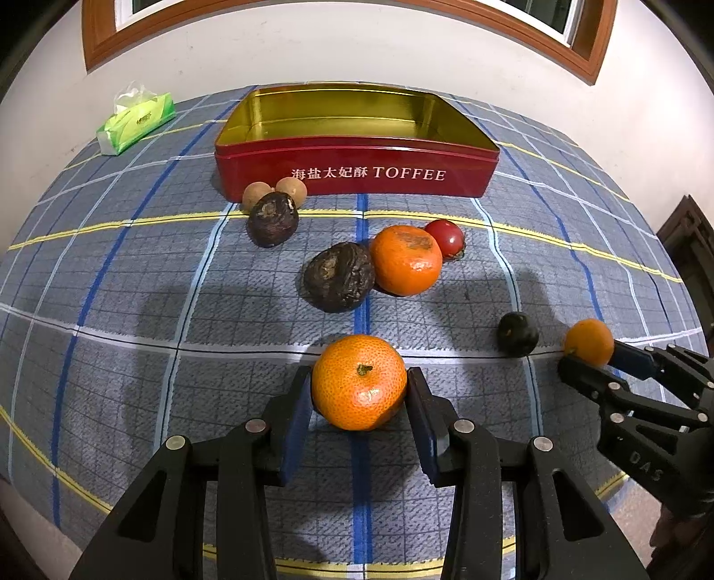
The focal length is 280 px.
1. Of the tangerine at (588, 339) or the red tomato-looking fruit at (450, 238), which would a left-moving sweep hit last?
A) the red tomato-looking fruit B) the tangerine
A)
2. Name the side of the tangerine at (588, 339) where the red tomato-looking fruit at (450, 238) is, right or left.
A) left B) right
A)
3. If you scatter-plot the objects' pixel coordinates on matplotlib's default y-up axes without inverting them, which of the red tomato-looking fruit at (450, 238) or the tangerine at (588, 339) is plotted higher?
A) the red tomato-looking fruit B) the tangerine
B)
